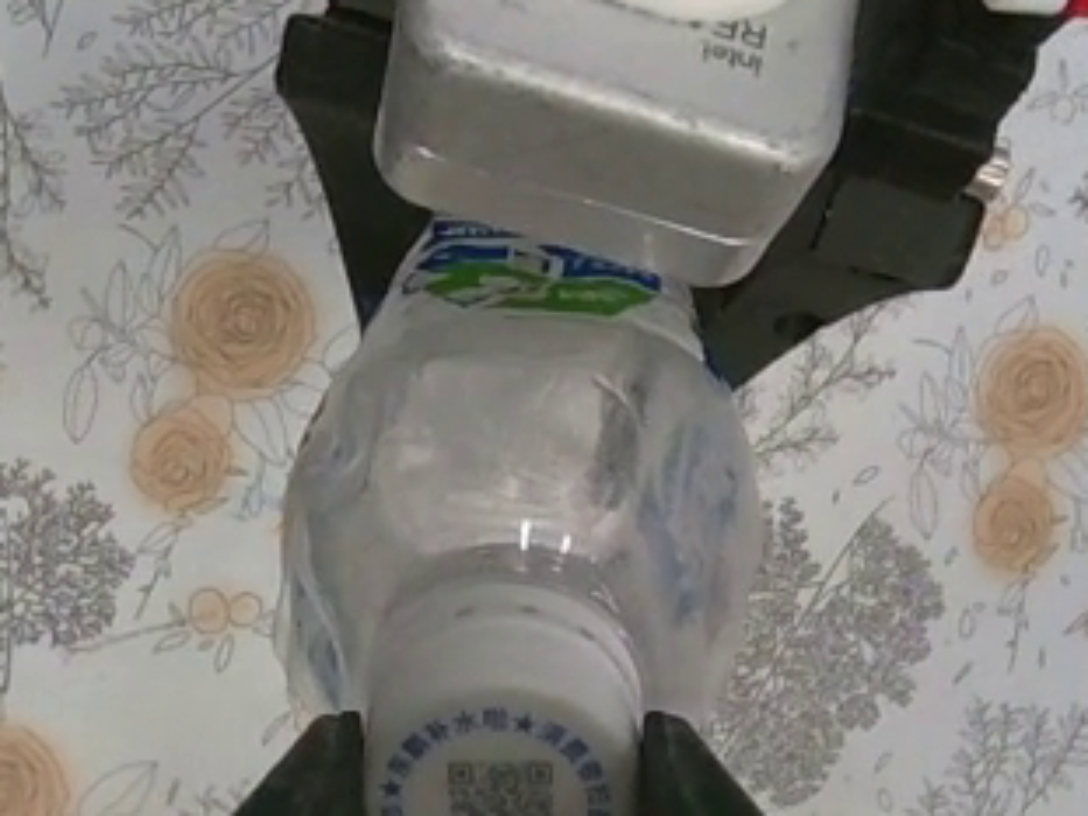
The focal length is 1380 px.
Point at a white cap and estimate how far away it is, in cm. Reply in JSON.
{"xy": [505, 688], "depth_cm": 13.5}
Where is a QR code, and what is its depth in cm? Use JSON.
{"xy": [498, 800], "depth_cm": 14.0}
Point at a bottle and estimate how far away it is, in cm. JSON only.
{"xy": [523, 502], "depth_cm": 15.9}
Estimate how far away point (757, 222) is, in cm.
13.3
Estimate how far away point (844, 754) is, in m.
0.421
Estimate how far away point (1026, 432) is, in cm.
42.0
